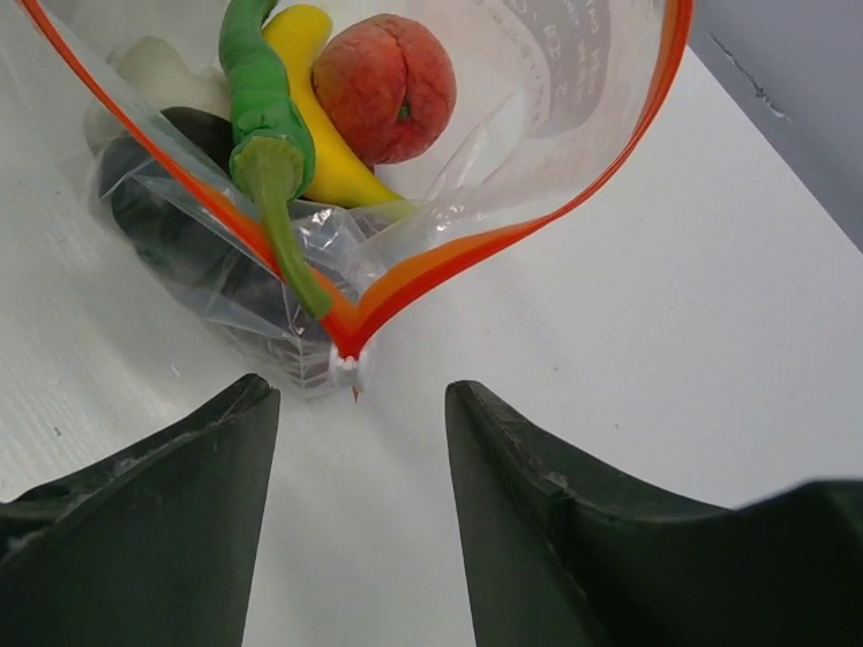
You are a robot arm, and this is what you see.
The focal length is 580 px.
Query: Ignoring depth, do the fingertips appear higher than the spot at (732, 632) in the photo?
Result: yes
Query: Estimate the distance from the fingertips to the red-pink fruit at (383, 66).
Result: 14.9 centimeters
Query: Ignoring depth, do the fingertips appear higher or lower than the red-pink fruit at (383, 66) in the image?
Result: lower
